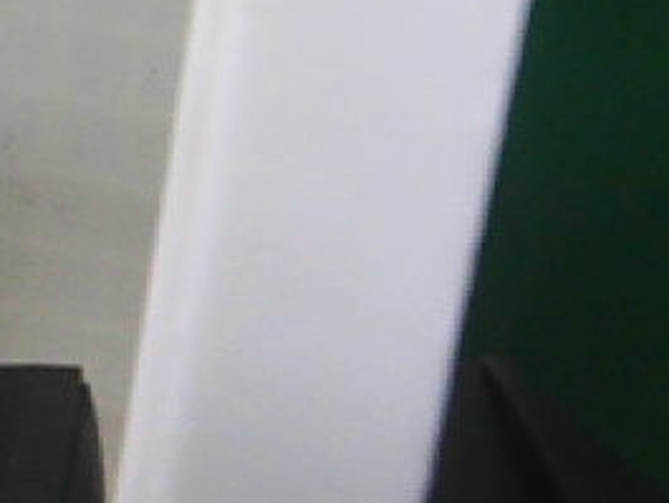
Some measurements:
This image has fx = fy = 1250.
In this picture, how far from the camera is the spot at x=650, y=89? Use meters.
0.317 meters.
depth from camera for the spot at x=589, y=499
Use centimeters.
9.4 centimeters.
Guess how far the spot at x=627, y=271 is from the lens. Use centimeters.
32.2 centimeters.
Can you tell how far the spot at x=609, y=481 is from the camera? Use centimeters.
9.8 centimeters.
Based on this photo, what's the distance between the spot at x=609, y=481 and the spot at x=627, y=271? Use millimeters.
231 millimeters.
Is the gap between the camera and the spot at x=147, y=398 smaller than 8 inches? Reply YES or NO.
YES.
